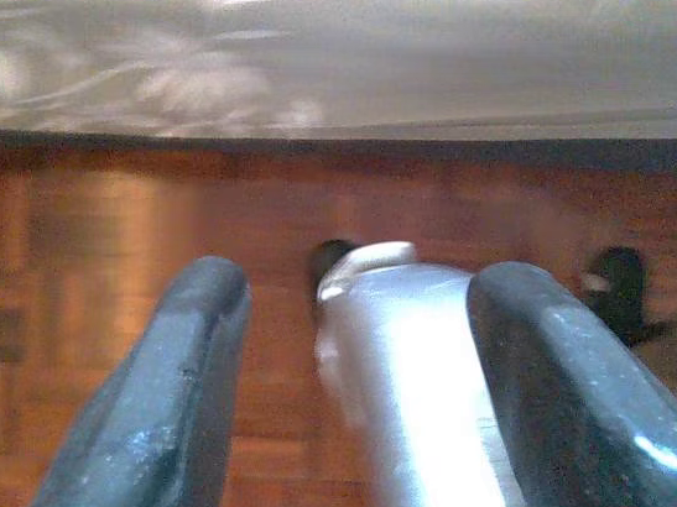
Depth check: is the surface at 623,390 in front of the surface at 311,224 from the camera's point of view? yes
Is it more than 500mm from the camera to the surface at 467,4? no
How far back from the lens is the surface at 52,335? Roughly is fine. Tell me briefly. Somewhere near 643mm.
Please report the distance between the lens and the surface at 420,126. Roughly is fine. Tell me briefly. Roughly 365mm.
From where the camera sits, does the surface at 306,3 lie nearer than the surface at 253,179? yes
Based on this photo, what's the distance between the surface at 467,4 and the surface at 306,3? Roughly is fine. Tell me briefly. 78mm
